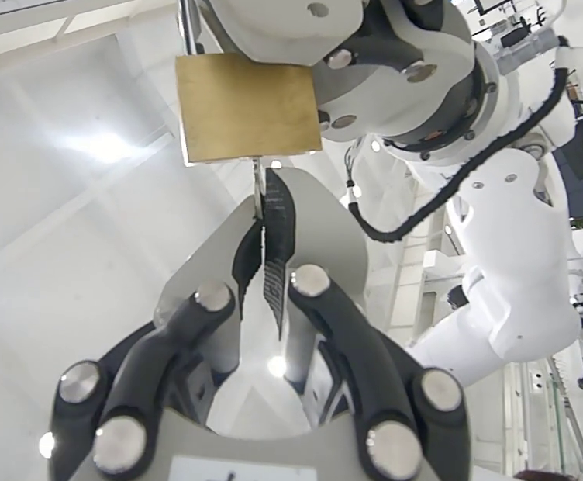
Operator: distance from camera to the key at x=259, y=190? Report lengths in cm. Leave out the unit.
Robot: 13.8
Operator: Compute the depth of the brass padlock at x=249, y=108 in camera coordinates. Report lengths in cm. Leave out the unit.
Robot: 11.5
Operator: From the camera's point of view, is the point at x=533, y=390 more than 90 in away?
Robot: yes
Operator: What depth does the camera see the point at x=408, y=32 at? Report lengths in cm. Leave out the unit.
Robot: 13.3
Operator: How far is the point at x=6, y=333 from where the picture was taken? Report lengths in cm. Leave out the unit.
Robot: 228.9
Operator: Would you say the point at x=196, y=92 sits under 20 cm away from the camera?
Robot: yes
